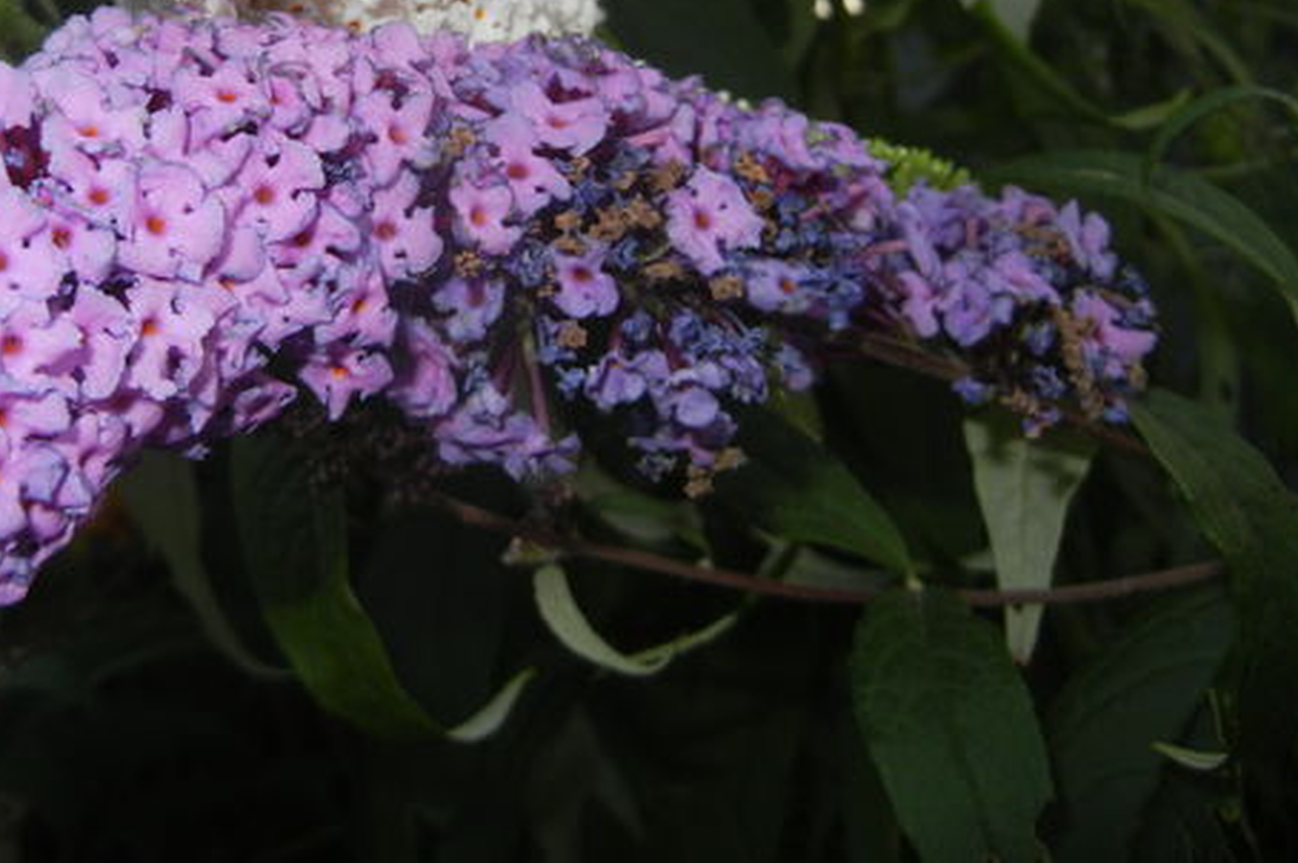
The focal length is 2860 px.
How far is the flower stem located at (821, 592) from where the picture was taken? Roughly is fine. Tell me briefly. -> About 36 cm.
please estimate depth for the spot at (438, 367)
Roughly is fine. Tell me briefly. -> About 32 cm from the camera.
Please report the distance between the lens and the spot at (618, 164). Roughly is fine. Tell me briefly. -> That's 32 cm.
Estimate the camera's range to the spot at (716, 155). Roughly is fine. Tell me briefly. -> The camera is 33 cm from the spot at (716, 155).
If you measured straight from the spot at (1253, 538) to the flower stem located at (821, 592) with a ruler, what would you get? Roughly is fine. Tell me briefly. -> Roughly 6 cm in a straight line.
depth of the spot at (1253, 538)
Roughly is fine. Tell me briefly. -> 33 cm, roughly.
